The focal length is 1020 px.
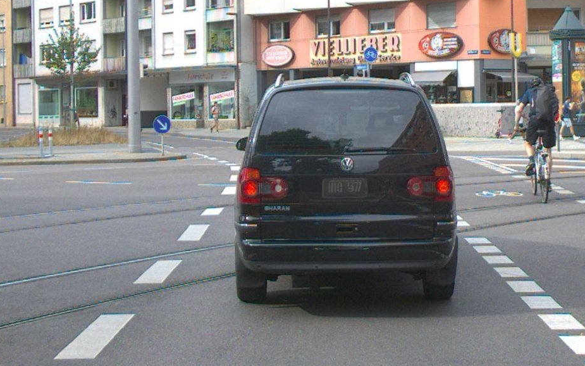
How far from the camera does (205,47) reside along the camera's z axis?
6878 cm

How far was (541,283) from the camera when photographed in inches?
347

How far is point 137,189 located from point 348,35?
138ft

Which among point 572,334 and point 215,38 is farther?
point 215,38

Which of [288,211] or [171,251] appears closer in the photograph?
[288,211]

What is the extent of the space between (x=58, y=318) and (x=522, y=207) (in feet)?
28.6

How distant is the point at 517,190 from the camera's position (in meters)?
17.3

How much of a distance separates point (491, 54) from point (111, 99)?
34095 mm

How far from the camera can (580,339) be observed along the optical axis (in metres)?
6.87

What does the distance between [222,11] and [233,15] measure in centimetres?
117

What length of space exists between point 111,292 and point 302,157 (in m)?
2.54

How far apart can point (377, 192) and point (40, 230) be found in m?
7.33

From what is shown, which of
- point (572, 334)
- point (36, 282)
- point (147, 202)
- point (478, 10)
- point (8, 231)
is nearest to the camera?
point (572, 334)

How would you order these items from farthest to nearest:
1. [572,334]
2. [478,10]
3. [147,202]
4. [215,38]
[215,38] > [478,10] > [147,202] > [572,334]

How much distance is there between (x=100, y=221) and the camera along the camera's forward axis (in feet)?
47.7

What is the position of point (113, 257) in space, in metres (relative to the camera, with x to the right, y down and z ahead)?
(-1.86, 0.73, 10.91)

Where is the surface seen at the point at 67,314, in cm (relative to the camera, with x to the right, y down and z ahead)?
(-170, 94, 797)

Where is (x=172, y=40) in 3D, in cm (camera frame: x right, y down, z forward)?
(-840, -948, 7170)

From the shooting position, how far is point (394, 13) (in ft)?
191

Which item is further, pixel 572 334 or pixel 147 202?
pixel 147 202

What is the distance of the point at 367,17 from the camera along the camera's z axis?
196ft

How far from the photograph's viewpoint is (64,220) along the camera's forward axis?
1485 cm

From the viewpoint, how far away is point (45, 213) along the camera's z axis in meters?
16.1
